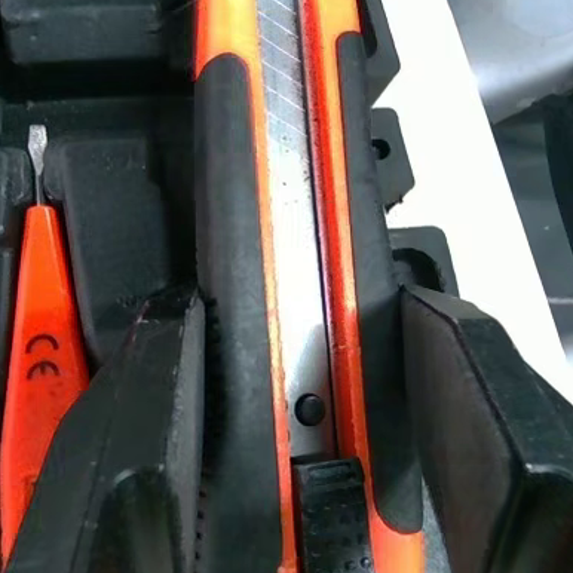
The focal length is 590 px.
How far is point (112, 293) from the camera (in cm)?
10.7
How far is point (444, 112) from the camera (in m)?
0.16
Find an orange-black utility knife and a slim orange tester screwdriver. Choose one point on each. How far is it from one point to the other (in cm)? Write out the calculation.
Orange-black utility knife: pixel (285, 213), depth ≈ 11.4 cm
Slim orange tester screwdriver: pixel (36, 318), depth ≈ 10.7 cm
Offset in the image plane ≈ 5.0 cm
Depth offset = 11.4 − 10.7 = 0.7 cm
Straight-line distance = √(offset in the image plane² + depth offset²) = √(5.0² + 0.7²) = 5.0 cm
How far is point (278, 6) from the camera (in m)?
0.12
